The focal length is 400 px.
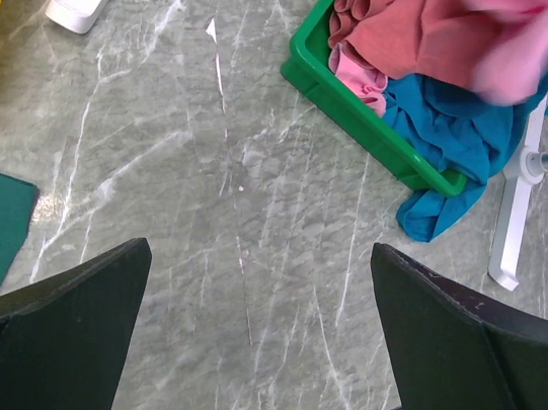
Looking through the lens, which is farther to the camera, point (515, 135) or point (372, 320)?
point (515, 135)

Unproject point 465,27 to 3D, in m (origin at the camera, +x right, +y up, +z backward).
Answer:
(0.192, 0.178, -0.393)

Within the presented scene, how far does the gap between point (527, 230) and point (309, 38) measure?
43.0 cm

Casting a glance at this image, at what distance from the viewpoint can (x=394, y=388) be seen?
438mm

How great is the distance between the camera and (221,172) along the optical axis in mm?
379

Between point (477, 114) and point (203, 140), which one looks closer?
point (203, 140)

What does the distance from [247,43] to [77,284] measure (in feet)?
1.195

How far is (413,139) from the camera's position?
0.430 meters

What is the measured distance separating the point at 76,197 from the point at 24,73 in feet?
0.353

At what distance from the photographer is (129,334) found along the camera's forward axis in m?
0.132

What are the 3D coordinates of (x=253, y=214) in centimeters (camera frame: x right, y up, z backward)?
(-2.0, -0.9, -38.8)

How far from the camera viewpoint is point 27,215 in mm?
298

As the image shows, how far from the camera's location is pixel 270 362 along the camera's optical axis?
0.378 meters

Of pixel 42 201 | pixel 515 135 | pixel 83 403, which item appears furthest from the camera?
pixel 515 135

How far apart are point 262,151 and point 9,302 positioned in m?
0.327

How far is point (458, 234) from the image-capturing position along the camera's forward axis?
512 millimetres

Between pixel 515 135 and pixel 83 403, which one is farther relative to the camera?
pixel 515 135

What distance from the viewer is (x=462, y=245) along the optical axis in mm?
514

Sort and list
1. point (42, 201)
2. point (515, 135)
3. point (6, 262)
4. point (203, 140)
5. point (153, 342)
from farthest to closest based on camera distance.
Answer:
1. point (515, 135)
2. point (203, 140)
3. point (153, 342)
4. point (42, 201)
5. point (6, 262)

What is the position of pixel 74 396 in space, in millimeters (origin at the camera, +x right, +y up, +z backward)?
(-49, -47, -96)

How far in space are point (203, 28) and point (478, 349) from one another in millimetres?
391

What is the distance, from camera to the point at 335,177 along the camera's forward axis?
43.7 centimetres

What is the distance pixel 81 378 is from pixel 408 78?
0.414m
